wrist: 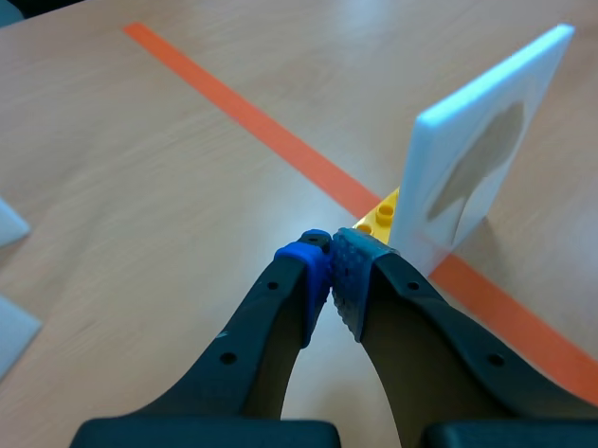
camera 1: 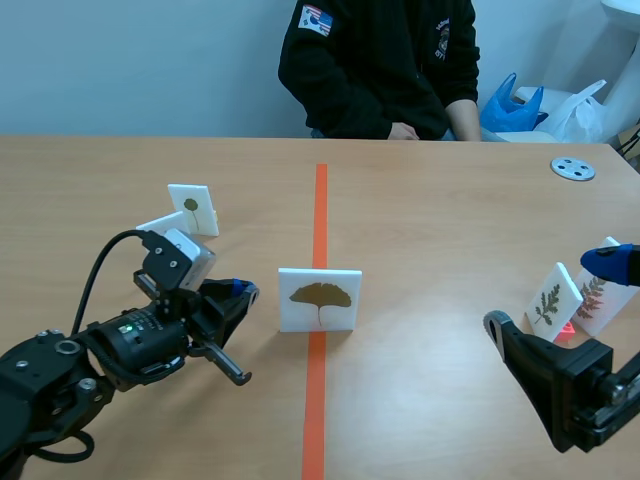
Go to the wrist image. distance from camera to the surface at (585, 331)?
Around 6.2 inches.
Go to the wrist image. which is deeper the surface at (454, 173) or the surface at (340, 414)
The surface at (340, 414) is deeper.
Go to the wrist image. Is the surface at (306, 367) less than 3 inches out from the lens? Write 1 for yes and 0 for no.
0
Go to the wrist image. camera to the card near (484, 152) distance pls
Maybe 5.1 inches.
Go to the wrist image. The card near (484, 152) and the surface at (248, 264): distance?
They're about 4.6 inches apart.
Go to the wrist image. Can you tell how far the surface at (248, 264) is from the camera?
Its depth is about 7.4 inches.
